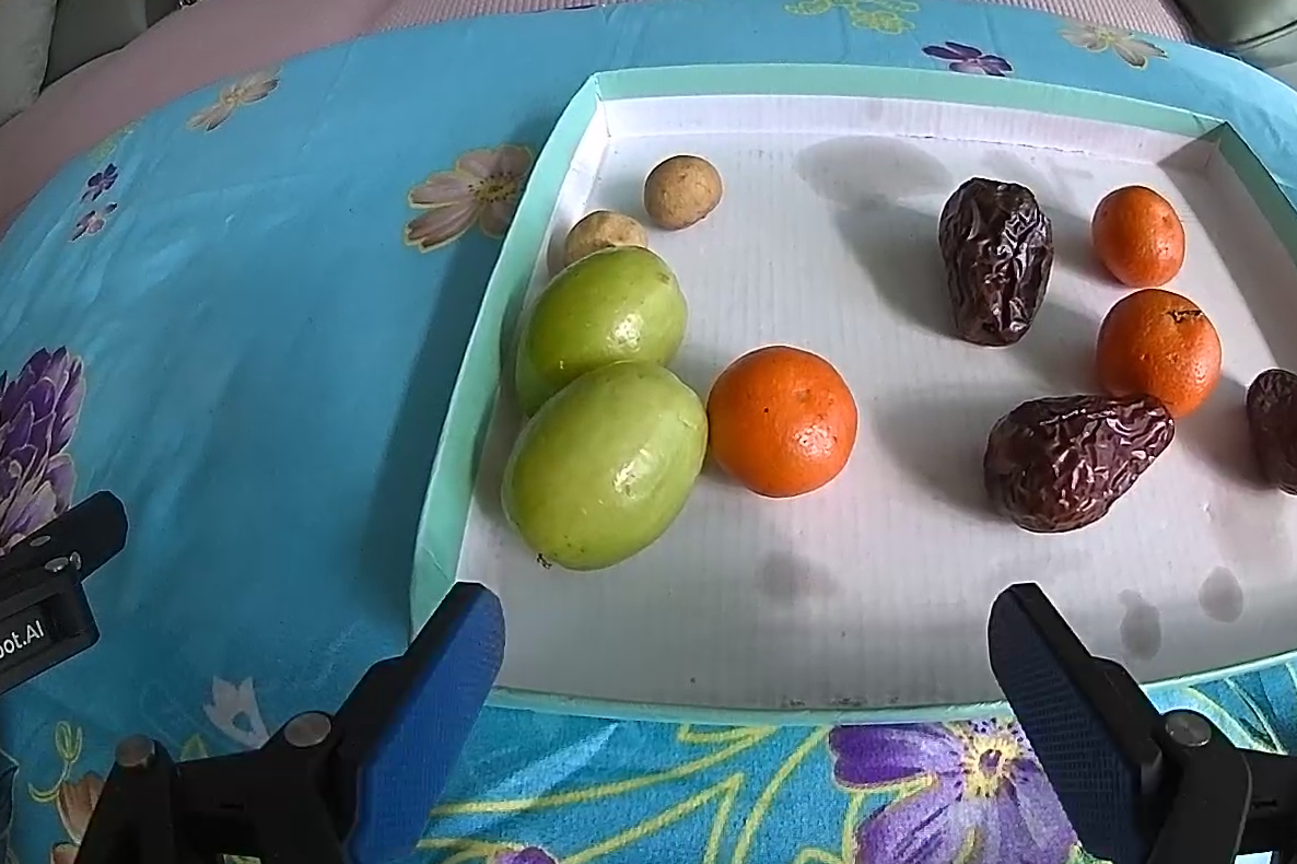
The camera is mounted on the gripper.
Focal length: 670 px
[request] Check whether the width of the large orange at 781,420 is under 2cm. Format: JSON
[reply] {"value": false}
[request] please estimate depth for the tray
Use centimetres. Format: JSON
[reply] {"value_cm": 16.8}
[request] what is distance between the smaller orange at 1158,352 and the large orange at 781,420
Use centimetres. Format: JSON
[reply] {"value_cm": 10.6}
